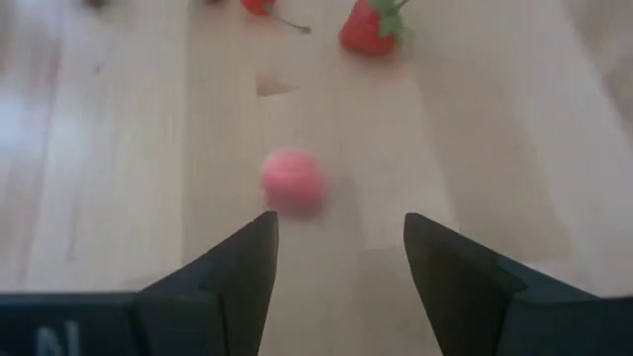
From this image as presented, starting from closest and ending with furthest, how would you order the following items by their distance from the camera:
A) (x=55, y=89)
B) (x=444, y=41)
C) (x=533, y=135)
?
(x=533, y=135) < (x=444, y=41) < (x=55, y=89)

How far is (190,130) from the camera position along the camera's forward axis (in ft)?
0.633

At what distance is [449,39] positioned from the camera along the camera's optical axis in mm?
192

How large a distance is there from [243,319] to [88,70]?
0.760ft

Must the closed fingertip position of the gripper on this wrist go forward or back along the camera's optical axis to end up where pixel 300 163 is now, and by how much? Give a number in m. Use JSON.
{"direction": "forward", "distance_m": 0.039}

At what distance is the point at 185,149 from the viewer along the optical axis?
0.619ft

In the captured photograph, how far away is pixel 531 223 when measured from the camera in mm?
153

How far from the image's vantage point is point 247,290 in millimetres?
69

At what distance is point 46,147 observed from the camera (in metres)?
0.202

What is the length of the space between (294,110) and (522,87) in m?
0.128

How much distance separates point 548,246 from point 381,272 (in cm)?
7.9

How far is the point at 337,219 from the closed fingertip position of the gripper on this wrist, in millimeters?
55

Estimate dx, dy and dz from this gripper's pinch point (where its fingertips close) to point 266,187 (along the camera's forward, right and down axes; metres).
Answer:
(0.040, -0.033, -0.014)

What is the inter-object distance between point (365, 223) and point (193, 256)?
0.298 feet

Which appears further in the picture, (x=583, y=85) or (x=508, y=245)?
(x=583, y=85)

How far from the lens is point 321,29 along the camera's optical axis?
206mm

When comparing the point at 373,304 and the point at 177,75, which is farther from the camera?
the point at 177,75

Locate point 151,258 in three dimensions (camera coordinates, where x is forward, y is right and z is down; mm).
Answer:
(170, -87, 43)

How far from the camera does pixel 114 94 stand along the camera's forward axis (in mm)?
209

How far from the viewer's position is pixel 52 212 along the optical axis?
7.35 inches

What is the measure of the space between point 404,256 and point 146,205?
5.59 inches

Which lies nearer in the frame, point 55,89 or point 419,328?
point 419,328

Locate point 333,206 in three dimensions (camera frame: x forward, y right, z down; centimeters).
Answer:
(16.7, 1.0, 1.5)

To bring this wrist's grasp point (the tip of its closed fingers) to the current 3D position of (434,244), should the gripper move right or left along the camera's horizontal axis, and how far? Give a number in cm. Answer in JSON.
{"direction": "right", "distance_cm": 2.1}

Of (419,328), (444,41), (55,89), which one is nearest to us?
(419,328)

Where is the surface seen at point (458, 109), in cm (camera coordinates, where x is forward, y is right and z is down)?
(17.6, 7.9, -3.8)

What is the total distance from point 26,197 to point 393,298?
8.67 inches
